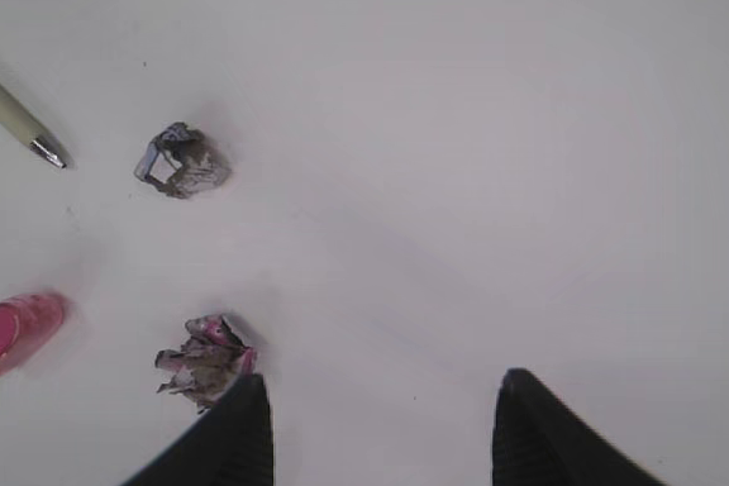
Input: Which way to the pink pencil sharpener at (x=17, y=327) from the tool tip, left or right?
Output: Hmm, left.
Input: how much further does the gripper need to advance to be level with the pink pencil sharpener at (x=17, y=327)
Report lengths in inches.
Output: About 5.1 inches, forward only.
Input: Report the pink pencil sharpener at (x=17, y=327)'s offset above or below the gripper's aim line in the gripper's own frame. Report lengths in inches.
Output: Move 2.3 inches down.
